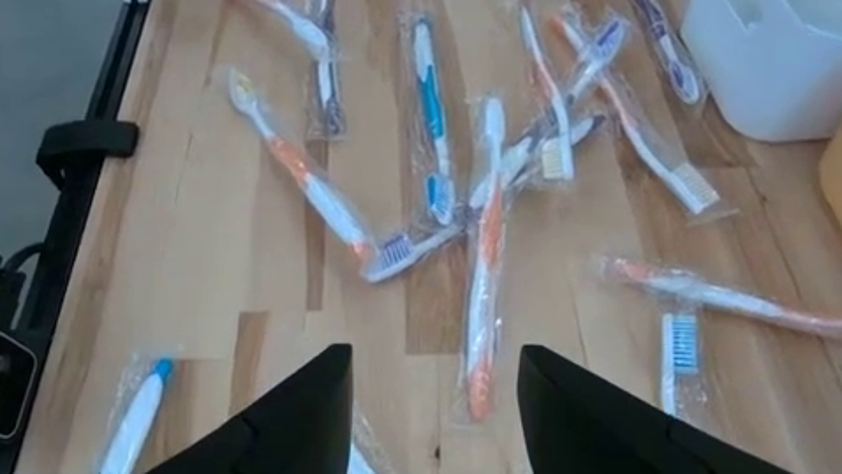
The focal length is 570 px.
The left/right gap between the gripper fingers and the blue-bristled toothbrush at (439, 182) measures 0.8 in right.
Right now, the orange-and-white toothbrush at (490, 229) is 8.0 in from the gripper tips.
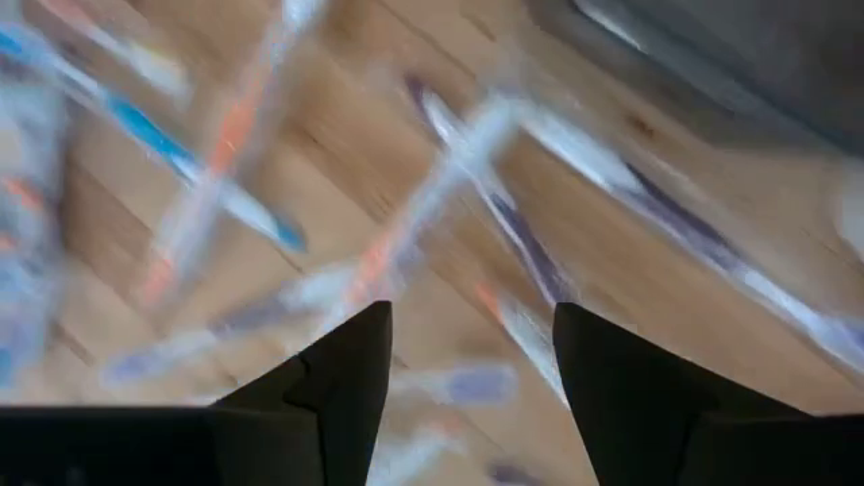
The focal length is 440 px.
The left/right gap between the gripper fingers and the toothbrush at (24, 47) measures 8.2 in left.
